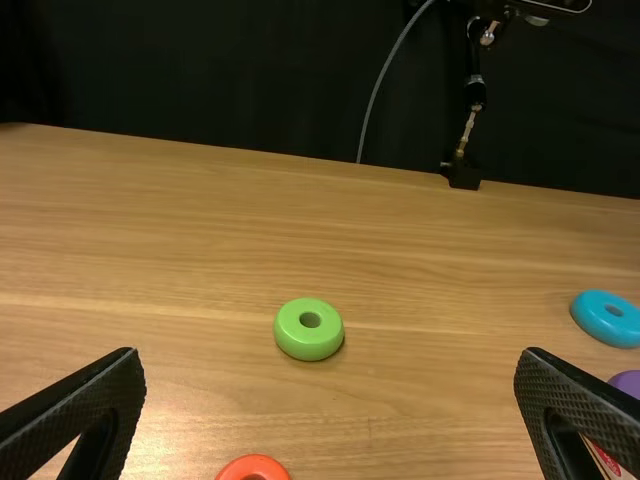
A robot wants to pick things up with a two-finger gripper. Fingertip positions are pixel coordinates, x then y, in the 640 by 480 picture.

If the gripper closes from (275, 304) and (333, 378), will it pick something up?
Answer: Yes

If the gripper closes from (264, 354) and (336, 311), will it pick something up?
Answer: Yes

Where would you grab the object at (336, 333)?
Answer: [[259, 326], [355, 344]]

